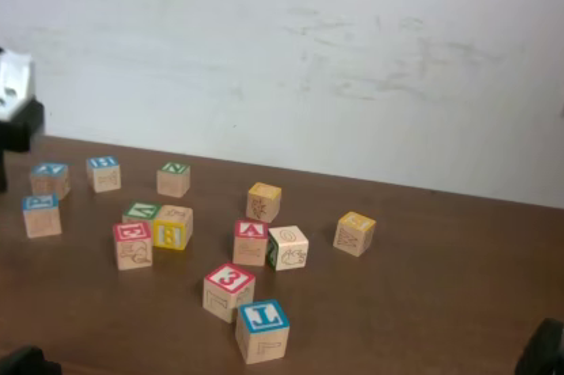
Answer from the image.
In the horizontal range covered by the yellow-faced cube at pixel (356, 227) and the blue-faced cube at pixel (262, 322), is the blue-faced cube at pixel (262, 322) at the left or right end? -> left
Sorting the yellow-faced cube at pixel (356, 227) and the blue-faced cube at pixel (262, 322) by pixel x in descending order, which comes first, the yellow-faced cube at pixel (356, 227) or the blue-faced cube at pixel (262, 322)? -> the yellow-faced cube
